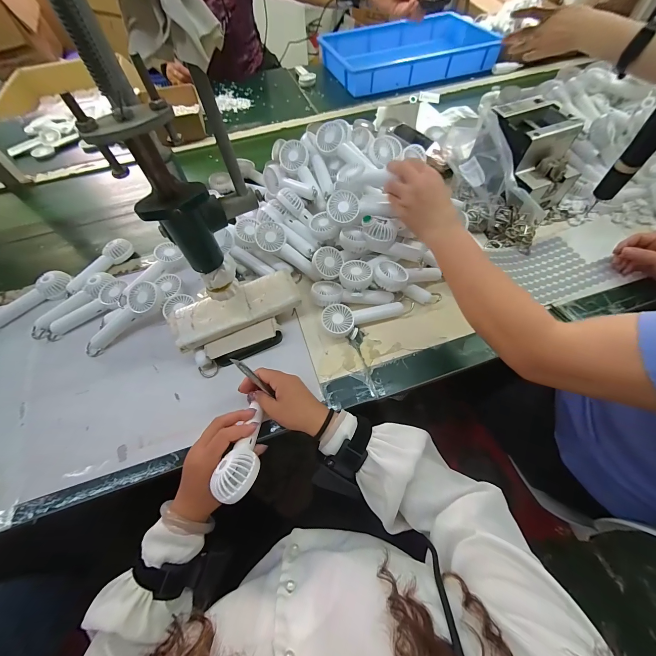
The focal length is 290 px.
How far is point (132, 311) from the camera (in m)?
0.492
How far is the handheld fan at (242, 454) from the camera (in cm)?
36.5
